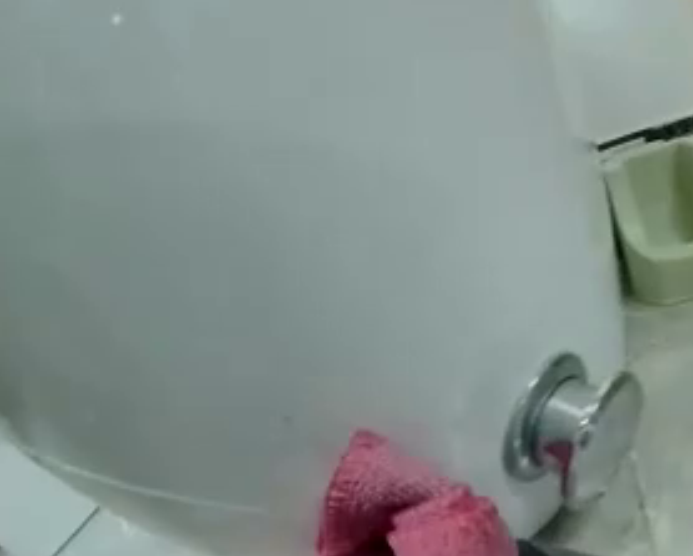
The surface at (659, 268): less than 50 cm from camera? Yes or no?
yes
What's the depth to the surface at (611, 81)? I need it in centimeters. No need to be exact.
The camera is 56 cm from the surface at (611, 81).
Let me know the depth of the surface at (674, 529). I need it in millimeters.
97 mm, roughly.
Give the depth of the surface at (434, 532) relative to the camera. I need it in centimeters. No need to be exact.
The depth is 7 cm.
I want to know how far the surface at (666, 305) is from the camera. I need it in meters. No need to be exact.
I'd say 0.23 m.
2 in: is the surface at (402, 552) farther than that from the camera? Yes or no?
yes
